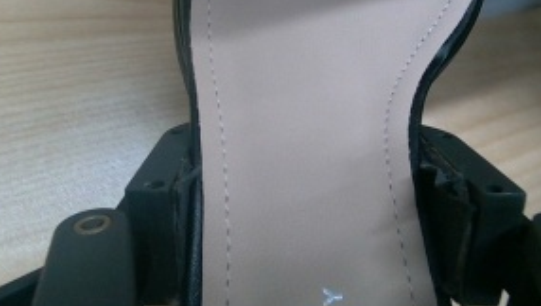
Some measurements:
Is the surface at (23, 87) farther from the camera than the surface at (252, 214), or is it the other way around? The surface at (23, 87).
i need the depth for the surface at (101, 57)
(in inches) About 7 inches.
The surface at (375, 148) — depth? (in inches) About 3 inches.
How far from the camera would you say the surface at (95, 8) is? (in inches) About 7 inches.
Guess how far the surface at (159, 25) is from the lens. (in inches) About 7 inches.
Judge whether the surface at (307, 293) lies more than 6.9 inches away from the camera. No.
Tell me how far it is between the surface at (375, 148) and the surface at (101, 57). (in inches) About 5 inches.
